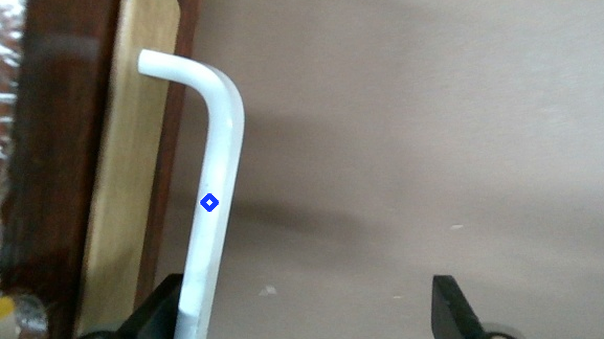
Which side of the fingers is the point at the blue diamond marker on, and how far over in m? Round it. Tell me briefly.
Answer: Maybe 0.03 metres left.
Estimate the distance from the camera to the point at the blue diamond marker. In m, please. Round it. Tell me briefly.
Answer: It's about 0.12 metres away.
